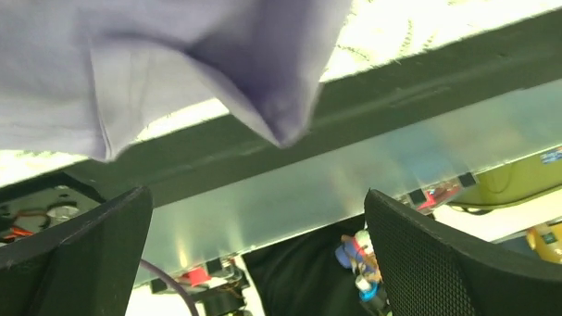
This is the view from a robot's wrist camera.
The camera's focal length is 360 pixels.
<question>Is the purple cloth at [108, 28] inside 4 cm of the manipulator's finger tips?</question>
<answer>No</answer>
